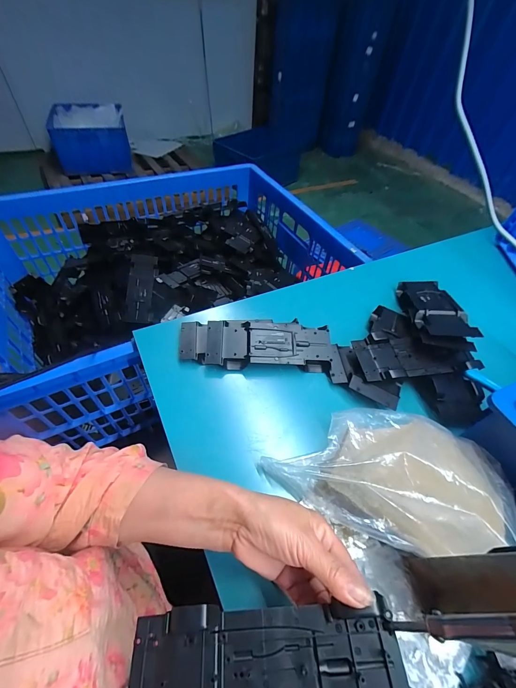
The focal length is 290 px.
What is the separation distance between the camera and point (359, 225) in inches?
61.18

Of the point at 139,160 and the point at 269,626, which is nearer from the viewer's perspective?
the point at 269,626

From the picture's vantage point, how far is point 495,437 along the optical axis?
0.355 metres

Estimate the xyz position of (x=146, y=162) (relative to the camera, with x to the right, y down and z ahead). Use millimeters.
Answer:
(-863, -1401, 2249)

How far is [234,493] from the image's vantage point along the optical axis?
0.867 ft

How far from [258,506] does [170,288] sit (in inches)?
26.75

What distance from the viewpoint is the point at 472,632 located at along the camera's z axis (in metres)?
0.177

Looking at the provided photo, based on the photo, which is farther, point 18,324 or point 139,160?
point 139,160

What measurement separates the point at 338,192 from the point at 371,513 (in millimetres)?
2426

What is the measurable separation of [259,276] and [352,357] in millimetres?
490

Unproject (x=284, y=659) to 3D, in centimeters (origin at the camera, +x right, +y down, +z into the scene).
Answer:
(2.0, 23.0, 21.3)

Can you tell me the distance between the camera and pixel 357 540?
1.069 ft

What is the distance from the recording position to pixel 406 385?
450 mm

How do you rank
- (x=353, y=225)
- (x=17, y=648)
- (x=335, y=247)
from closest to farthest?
1. (x=17, y=648)
2. (x=335, y=247)
3. (x=353, y=225)

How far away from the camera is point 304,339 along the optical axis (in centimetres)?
46.2

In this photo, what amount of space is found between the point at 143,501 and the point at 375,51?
281.6 centimetres

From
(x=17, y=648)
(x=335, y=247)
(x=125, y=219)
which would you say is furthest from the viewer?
(x=125, y=219)

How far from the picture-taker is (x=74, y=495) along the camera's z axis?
270mm

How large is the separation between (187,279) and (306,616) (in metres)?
0.761

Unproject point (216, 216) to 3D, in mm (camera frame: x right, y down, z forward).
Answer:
(-137, -417, 955)

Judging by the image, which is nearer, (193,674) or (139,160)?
(193,674)

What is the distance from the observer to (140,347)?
45.9 centimetres

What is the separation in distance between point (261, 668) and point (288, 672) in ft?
0.063
